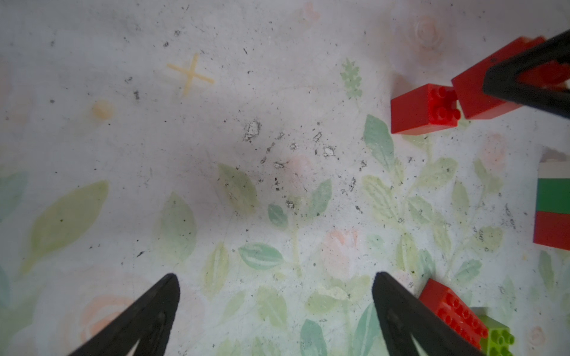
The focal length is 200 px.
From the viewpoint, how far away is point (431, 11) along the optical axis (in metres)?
0.22

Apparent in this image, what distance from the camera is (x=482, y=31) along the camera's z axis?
241mm

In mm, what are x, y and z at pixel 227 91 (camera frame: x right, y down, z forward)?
(-46, -64, 155)

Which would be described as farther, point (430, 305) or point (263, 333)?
point (430, 305)

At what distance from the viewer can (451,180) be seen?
22.3cm

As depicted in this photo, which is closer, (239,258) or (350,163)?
(239,258)

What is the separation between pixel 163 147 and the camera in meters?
0.14

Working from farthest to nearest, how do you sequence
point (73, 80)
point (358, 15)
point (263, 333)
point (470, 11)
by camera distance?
point (470, 11), point (358, 15), point (263, 333), point (73, 80)

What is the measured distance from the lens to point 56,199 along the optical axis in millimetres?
124

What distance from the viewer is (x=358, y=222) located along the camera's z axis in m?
0.19

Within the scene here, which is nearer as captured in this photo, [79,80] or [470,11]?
[79,80]

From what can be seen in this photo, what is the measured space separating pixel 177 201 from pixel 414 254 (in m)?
0.23

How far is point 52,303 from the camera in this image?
124mm

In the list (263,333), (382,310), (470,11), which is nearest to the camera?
(382,310)

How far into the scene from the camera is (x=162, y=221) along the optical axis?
0.14 metres

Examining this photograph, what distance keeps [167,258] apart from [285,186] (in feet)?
0.33

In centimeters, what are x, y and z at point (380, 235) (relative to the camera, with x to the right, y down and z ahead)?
(9.0, 5.1, 19.6)

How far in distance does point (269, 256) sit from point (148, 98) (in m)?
0.14

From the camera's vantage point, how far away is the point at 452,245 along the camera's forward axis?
0.22 metres

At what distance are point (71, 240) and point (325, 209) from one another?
0.597 ft

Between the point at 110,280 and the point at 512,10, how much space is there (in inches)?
19.60

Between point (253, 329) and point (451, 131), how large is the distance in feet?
0.88

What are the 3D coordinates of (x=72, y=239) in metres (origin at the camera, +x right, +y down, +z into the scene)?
(-0.138, 0.038, 0.127)
